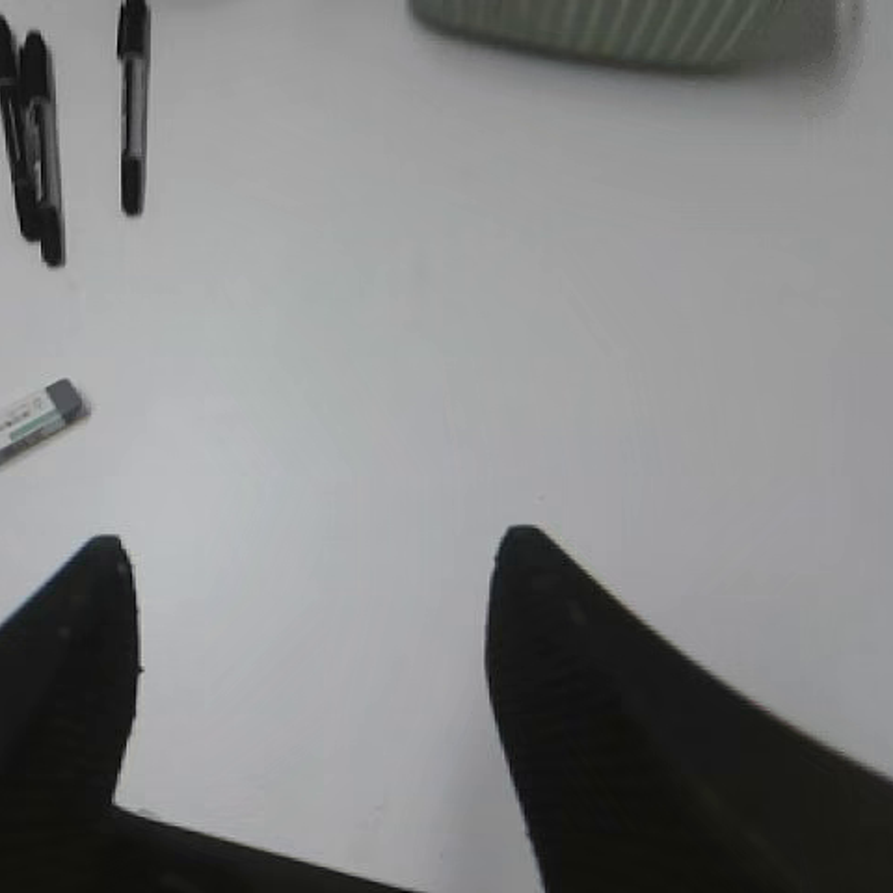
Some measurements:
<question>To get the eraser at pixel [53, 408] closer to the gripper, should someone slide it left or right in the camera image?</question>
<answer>right</answer>
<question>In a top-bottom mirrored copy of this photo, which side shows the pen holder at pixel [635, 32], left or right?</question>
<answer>right</answer>
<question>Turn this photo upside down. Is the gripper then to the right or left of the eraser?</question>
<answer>left</answer>
